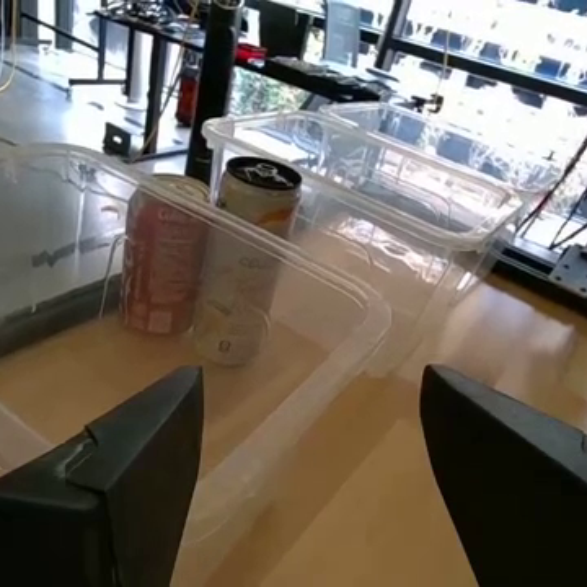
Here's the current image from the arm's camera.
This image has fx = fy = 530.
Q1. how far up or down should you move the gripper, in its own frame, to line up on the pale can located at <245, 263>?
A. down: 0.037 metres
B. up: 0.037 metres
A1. A

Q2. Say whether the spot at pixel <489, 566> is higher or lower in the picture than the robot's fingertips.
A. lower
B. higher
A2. A

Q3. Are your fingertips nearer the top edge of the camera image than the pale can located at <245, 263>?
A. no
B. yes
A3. A

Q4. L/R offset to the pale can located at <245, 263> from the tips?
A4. left: 0.015 metres

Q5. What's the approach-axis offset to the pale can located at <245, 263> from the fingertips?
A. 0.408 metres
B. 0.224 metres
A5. B

